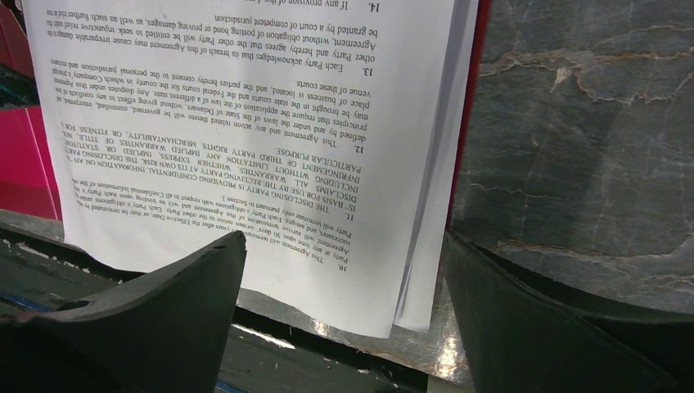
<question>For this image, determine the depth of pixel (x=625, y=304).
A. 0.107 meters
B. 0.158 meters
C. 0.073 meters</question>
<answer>C</answer>
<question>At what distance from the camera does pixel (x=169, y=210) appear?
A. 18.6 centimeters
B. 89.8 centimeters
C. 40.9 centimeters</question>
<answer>A</answer>
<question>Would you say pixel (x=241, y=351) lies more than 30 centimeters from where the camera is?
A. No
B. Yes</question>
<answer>A</answer>
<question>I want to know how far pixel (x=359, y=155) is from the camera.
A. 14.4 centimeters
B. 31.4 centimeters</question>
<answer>A</answer>
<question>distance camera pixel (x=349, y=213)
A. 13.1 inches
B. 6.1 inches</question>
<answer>B</answer>
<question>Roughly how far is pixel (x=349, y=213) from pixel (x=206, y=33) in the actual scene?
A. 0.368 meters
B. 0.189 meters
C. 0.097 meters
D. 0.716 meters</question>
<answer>C</answer>
